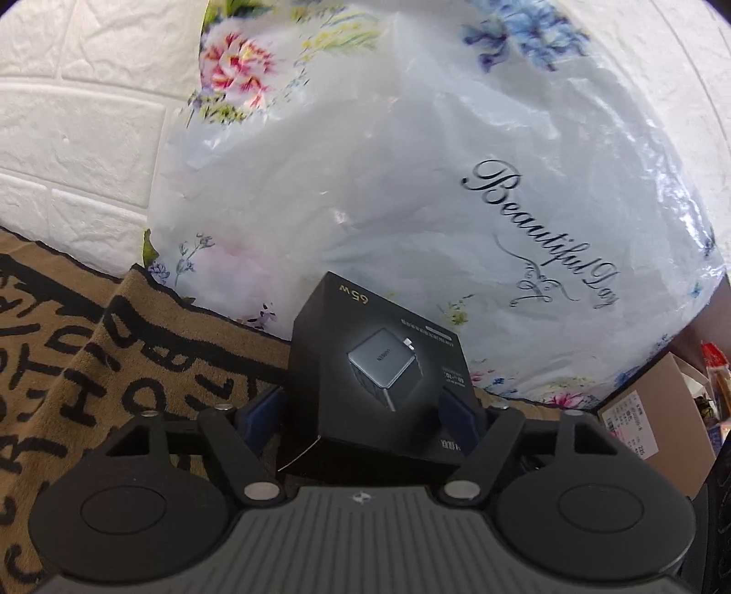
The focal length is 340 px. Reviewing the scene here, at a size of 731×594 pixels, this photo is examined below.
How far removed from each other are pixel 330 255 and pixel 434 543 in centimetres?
16.3

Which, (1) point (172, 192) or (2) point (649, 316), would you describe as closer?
(1) point (172, 192)

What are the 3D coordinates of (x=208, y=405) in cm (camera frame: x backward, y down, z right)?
(-15.3, 4.8, -7.6)

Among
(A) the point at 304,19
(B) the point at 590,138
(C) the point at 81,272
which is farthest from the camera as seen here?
(C) the point at 81,272

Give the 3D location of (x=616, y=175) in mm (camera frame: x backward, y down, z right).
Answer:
(-145, -79, 150)

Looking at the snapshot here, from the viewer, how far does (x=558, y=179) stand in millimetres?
152

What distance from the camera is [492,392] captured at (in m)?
0.278

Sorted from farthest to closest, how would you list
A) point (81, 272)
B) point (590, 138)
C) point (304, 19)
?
point (81, 272) → point (590, 138) → point (304, 19)

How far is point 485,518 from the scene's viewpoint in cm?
5.1

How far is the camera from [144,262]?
0.189 meters

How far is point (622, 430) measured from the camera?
0.885ft

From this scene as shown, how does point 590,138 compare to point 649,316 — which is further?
point 649,316

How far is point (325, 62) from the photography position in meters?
0.121

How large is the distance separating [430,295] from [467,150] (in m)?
0.092

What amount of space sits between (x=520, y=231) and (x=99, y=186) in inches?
10.15

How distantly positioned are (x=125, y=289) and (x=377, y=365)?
0.144 metres

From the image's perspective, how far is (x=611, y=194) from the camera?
153mm

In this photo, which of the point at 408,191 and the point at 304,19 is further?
the point at 408,191

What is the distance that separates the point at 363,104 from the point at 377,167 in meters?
0.033

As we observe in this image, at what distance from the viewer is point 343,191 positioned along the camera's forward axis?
0.165 meters

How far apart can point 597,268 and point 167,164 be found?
272mm

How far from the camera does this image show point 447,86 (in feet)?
0.416

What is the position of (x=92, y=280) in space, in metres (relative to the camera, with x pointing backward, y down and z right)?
(-0.166, -0.018, -0.170)
